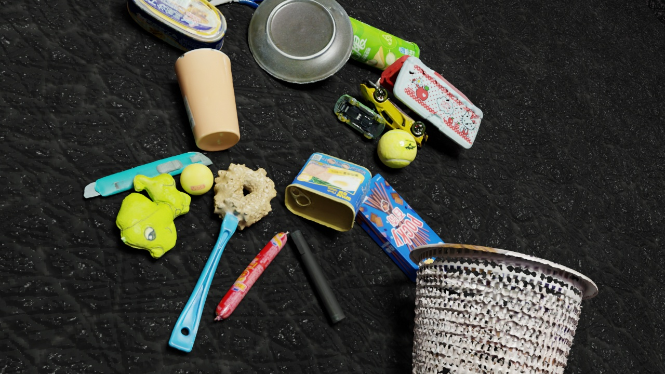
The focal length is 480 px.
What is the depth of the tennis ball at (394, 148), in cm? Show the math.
Opposite edges: (377, 148), (417, 148)
Actual size across the view ≈ 6.7 cm
Size in pixels = 417 − 377 = 40 px
Depth = focal length × actual size / size in pixels = 480 × 6.7 / 40 = 80.4 cm
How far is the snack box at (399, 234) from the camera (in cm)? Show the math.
Opposite edges: (376, 174), (440, 243)
Actual size across the view ≈ 14.4 cm
Size in pixels = √((440 − 376)² + (243 − 174)²) = 94 px
Depth = focal length × actual size / size in pixels = 480 × 14.4 / 94 = 73.5 cm
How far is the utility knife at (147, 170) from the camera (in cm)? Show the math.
Opposite edges: (83, 194), (206, 156)
Actual size across the view ≈ 16.0 cm
Size in pixels = √((206 − 83)² + (194 − 156)²) = 129 px
Depth = focal length × actual size / size in pixels = 480 × 16.0 / 129 = 59.5 cm
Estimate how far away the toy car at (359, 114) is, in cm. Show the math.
Opposite edges: (336, 102), (382, 132)
Actual size across the view ≈ 9.3 cm
Size in pixels = √((382 − 336)² + (132 − 102)²) = 55 px
Depth = focal length × actual size / size in pixels = 480 × 9.3 / 55 = 81.2 cm
